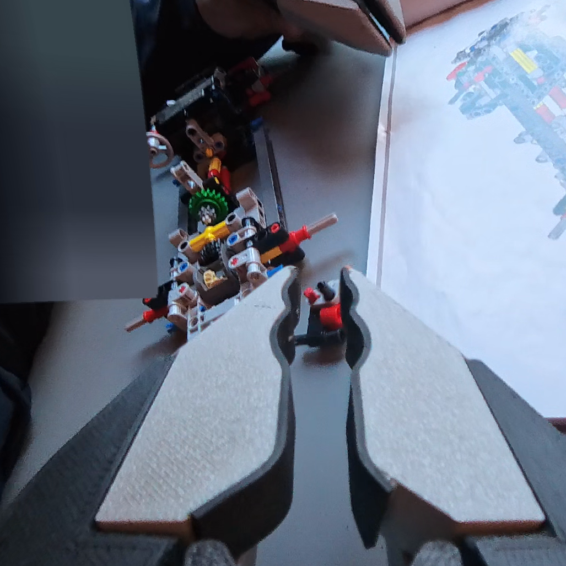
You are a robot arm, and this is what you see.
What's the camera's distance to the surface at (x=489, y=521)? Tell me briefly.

The surface at (x=489, y=521) is at a depth of 2.3 in.

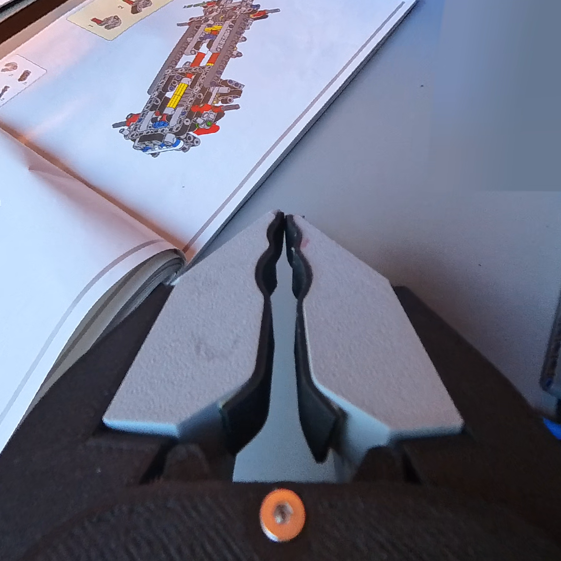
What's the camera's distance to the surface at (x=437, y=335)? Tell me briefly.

The surface at (x=437, y=335) is at a depth of 3.2 in.

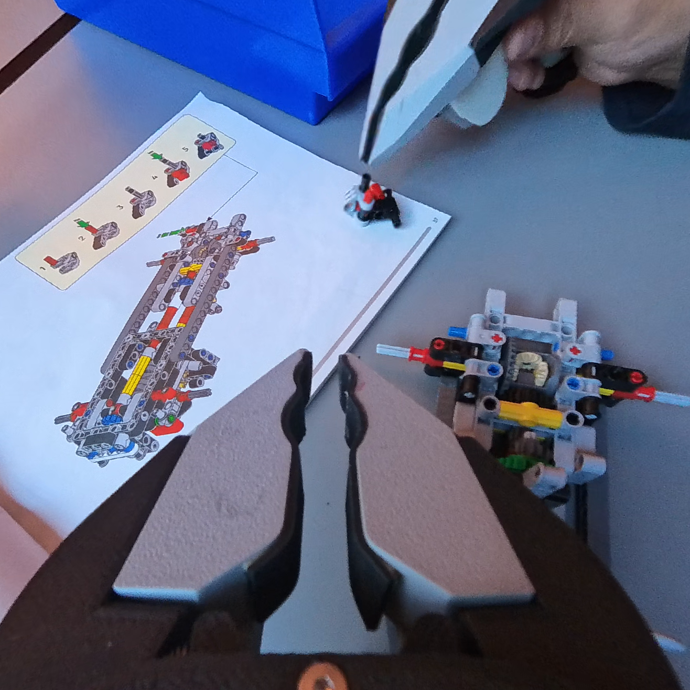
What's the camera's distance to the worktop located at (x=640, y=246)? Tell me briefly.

The worktop located at (x=640, y=246) is at a depth of 10.0 in.

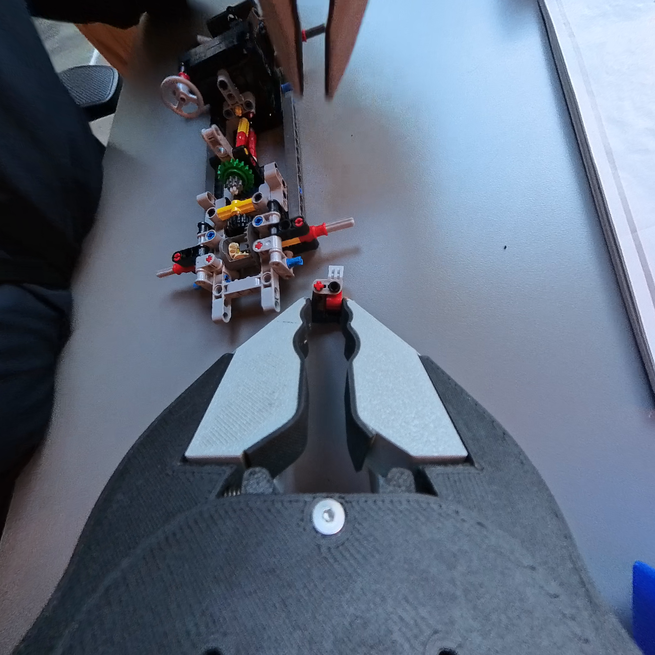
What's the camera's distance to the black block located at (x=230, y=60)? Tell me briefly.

The black block located at (x=230, y=60) is at a depth of 6.8 in.

